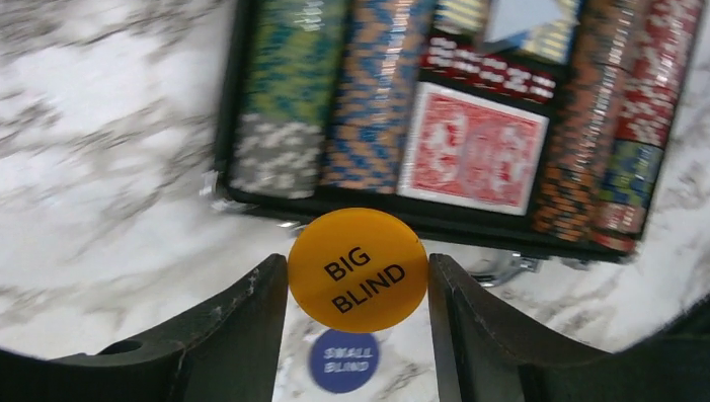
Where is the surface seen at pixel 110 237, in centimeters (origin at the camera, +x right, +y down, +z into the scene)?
(-12.6, 1.9, 23.4)

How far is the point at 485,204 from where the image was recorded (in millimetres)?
268

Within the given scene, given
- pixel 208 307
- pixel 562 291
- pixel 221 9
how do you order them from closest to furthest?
1. pixel 208 307
2. pixel 221 9
3. pixel 562 291

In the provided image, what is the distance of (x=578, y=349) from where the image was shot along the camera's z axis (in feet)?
0.22

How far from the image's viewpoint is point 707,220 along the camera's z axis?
373 mm

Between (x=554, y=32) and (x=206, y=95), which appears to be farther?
(x=554, y=32)

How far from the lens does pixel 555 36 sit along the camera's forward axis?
260mm

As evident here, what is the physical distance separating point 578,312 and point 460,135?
198 mm

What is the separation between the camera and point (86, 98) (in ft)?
0.72

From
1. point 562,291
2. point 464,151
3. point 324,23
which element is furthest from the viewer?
point 562,291

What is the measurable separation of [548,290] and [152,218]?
0.918 ft

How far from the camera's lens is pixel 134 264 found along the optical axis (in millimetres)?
239

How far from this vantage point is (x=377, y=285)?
147 millimetres

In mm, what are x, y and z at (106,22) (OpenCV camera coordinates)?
(-118, -85, 217)

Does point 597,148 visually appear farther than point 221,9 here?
Yes

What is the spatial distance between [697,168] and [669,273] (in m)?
0.10

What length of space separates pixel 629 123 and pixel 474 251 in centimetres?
13.2

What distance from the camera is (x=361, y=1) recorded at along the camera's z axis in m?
0.21

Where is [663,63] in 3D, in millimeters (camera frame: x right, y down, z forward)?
(197, -88, 267)

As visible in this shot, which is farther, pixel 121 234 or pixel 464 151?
pixel 464 151

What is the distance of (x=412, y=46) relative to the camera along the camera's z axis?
21.6 centimetres

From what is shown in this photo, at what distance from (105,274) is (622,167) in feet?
1.03

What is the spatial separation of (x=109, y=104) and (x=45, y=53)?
0.109 ft
